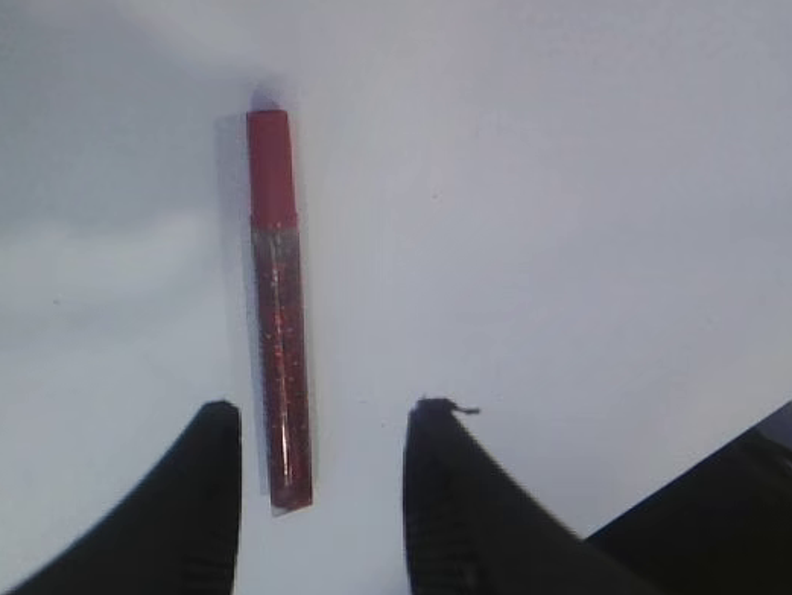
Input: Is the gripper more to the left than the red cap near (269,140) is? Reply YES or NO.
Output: NO
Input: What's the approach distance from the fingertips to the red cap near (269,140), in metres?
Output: Still 0.11 metres.
